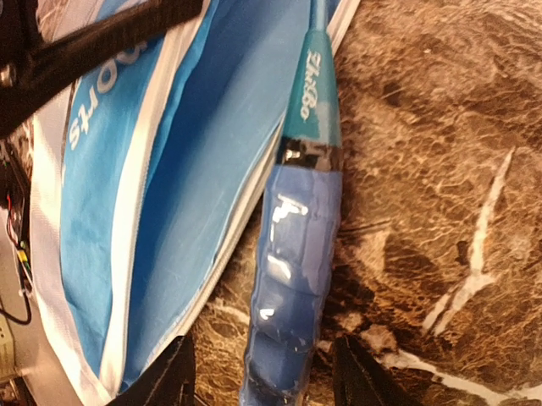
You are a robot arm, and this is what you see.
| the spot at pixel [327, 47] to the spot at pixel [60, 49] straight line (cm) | 9 |
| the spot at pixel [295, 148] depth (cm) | 9 |
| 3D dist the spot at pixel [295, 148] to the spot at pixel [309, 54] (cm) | 3 |
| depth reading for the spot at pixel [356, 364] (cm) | 7 |
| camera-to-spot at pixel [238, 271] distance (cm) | 13 |
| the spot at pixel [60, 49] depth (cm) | 7 |
